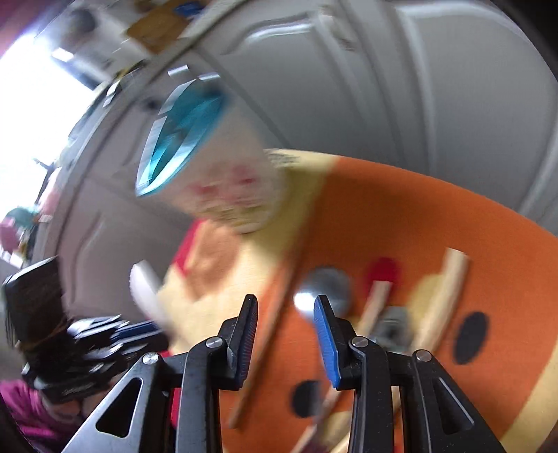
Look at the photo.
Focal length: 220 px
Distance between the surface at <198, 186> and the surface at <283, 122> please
Around 0.618 meters
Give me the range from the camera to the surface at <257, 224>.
Around 0.208 meters
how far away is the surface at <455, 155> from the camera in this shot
Around 0.321 meters
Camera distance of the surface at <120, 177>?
Around 0.427 meters
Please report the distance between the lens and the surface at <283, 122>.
Around 0.631 meters
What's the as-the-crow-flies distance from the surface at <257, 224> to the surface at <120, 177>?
Around 0.481 meters
